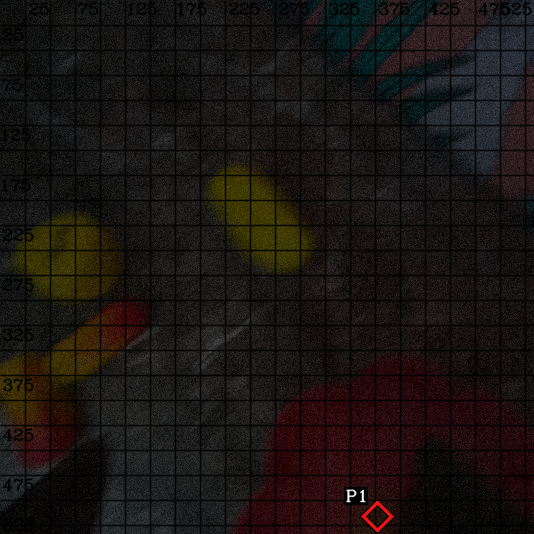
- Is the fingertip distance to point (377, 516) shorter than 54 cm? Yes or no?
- yes
